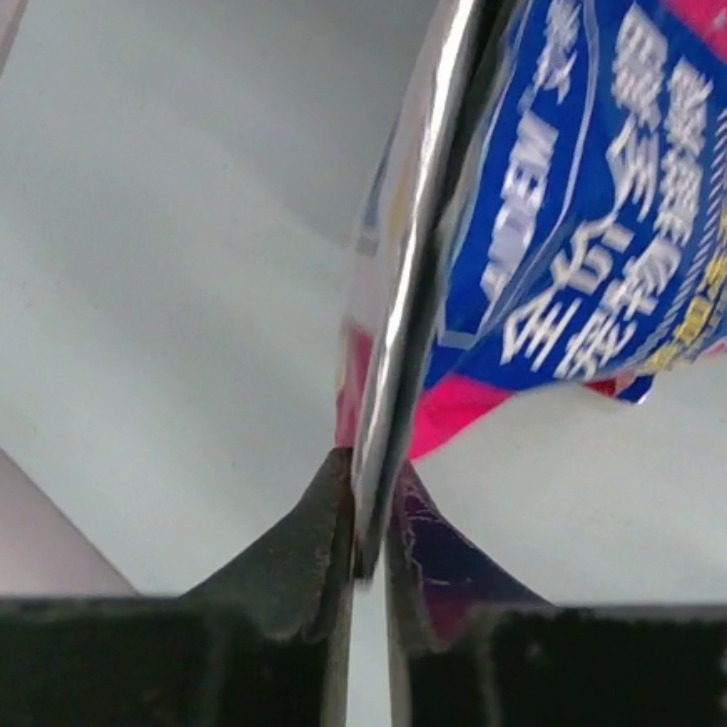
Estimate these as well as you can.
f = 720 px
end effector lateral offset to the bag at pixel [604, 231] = 5.1 centimeters right.
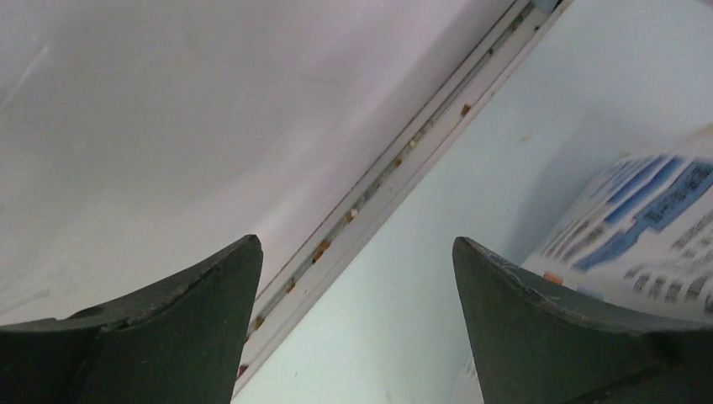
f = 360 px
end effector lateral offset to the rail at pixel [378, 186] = 2.1 centimeters right.
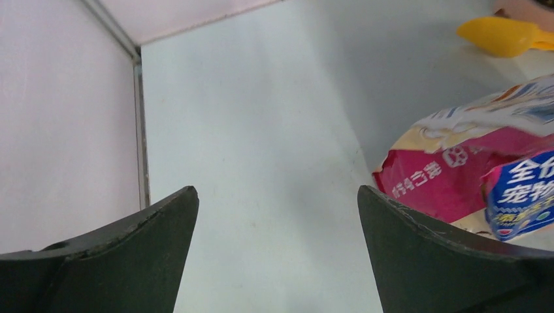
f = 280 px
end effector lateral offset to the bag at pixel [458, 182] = 17.3 centimeters right.
